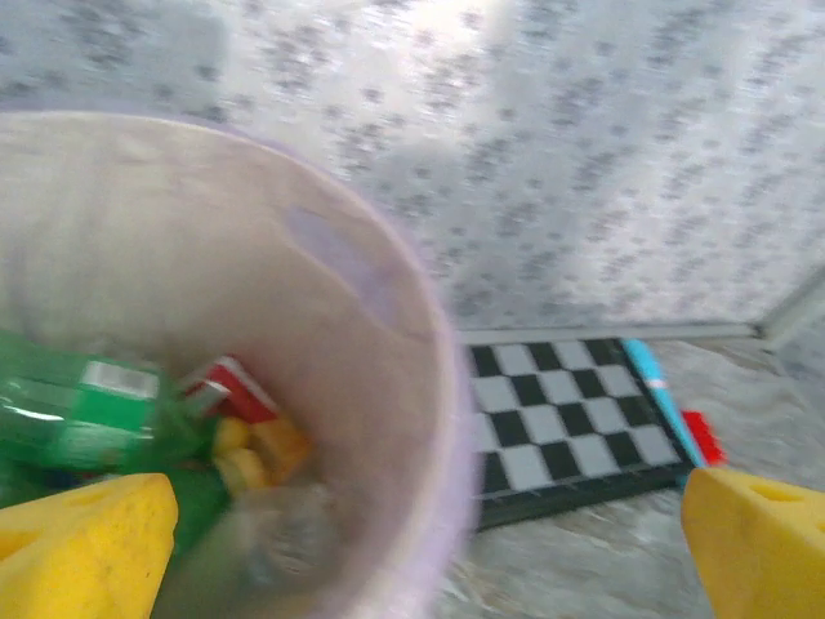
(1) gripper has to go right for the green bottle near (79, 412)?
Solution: No.
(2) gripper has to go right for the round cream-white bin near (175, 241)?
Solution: No.
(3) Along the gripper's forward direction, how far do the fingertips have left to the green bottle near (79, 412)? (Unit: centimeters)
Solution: Roughly 13.4 centimeters ahead of the tips.
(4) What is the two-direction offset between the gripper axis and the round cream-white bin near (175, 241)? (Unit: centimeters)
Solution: It's 15.0 centimeters left and 2.2 centimeters down in the gripper's frame.
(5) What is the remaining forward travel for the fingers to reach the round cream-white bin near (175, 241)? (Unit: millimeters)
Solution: Close to 220 millimeters.
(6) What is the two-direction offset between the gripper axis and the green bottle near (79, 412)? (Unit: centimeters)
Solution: To center the green bottle near (79, 412) on the tool axis, the gripper moves 17.3 centimeters left and 8.3 centimeters down.
